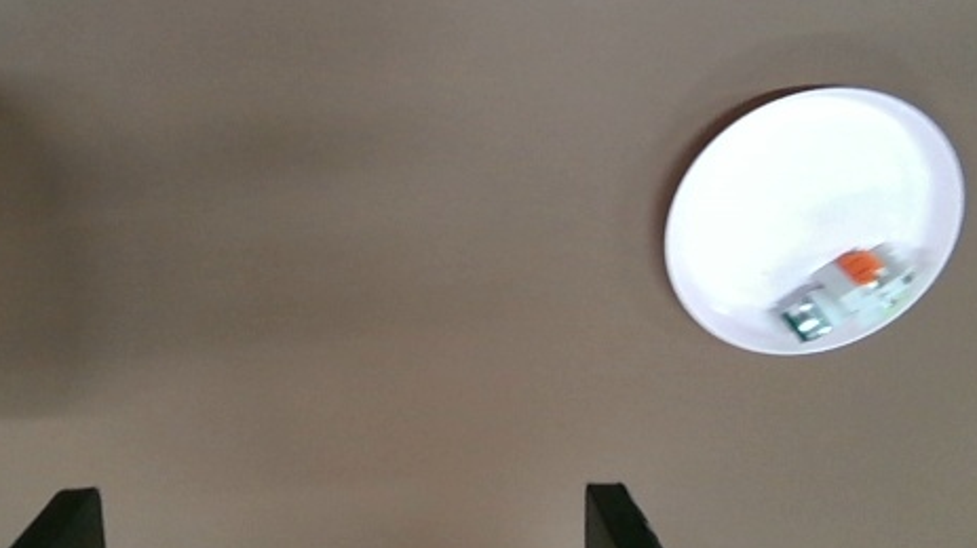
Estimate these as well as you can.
| the plate z distance from camera | 52.1cm |
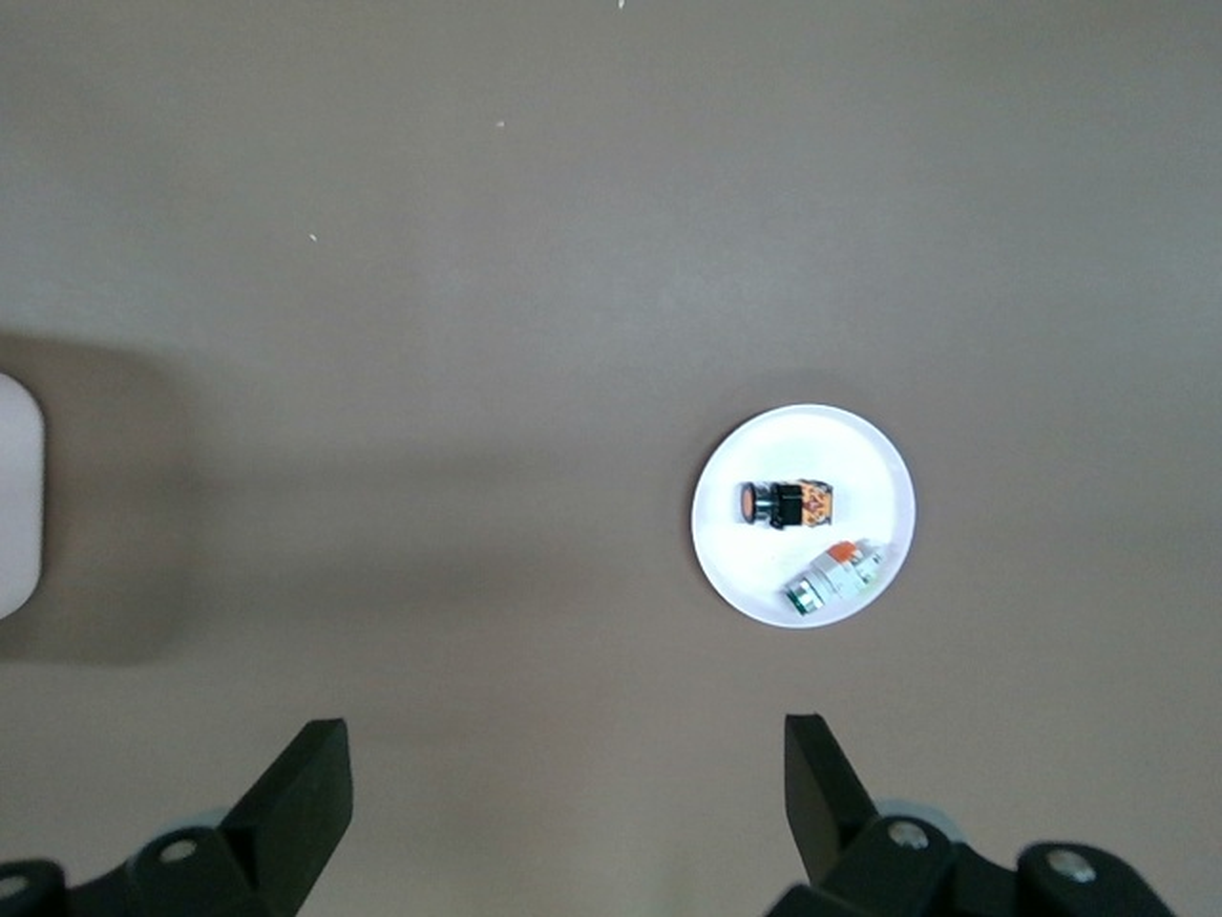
| the plate near column 799, row 440 z distance from camera | 60.7cm |
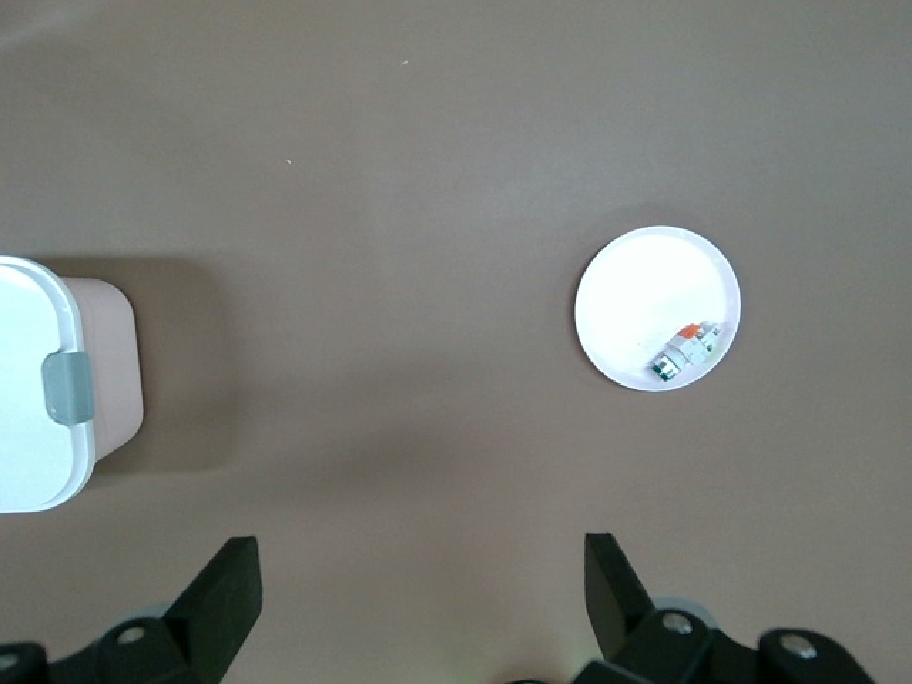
| the plate z distance from camera | 62.4cm |
